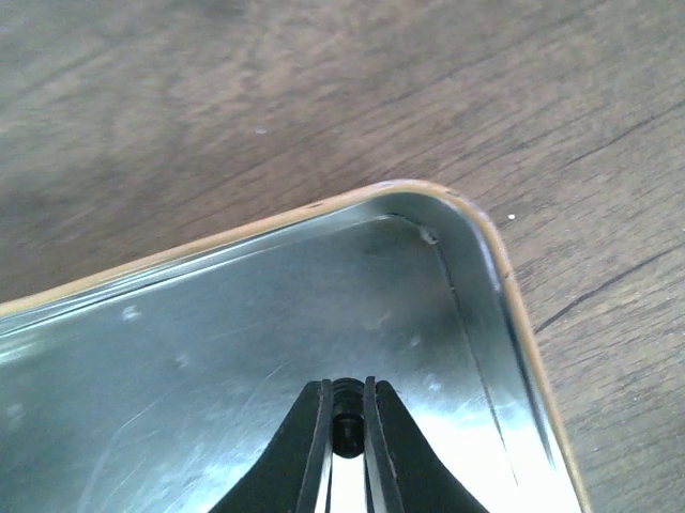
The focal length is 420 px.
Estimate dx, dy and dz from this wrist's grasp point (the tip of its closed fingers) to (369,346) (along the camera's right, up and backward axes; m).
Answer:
(0.008, 0.005, -0.043)

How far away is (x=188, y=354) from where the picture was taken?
138mm

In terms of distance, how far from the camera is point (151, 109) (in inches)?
5.57

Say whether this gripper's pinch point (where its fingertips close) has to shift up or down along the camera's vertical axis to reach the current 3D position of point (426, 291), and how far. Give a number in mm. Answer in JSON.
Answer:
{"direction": "up", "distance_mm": 23}

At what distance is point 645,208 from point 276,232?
0.125m

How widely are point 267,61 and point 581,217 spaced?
11.9cm

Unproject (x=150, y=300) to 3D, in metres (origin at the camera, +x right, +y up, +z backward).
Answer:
(-0.063, -0.015, -0.138)

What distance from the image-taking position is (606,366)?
138 mm

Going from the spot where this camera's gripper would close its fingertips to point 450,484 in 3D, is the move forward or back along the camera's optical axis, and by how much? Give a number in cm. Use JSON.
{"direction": "back", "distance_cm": 4.2}

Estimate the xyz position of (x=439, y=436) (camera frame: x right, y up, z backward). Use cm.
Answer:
(3.2, -5.9, -13.6)

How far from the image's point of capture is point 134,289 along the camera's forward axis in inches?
5.46

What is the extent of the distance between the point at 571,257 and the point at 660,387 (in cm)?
5.3

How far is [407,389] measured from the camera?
0.137 meters

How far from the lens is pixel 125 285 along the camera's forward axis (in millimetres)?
139

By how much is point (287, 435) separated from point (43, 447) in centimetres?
11.8

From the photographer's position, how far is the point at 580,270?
0.139 meters

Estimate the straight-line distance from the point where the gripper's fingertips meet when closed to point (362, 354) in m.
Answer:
0.043

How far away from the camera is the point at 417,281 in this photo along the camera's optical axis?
13.8 centimetres

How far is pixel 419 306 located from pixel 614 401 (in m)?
0.073

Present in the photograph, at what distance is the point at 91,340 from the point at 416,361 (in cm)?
10.8

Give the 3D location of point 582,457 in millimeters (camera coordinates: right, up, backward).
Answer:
(80, -67, -137)

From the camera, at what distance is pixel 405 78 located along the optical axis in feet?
0.463
